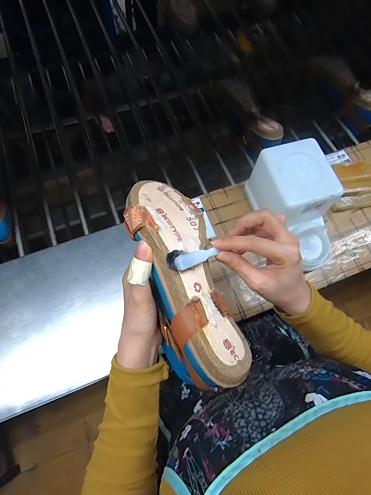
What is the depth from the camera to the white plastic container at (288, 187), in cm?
43.9
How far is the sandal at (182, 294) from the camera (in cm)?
27.5
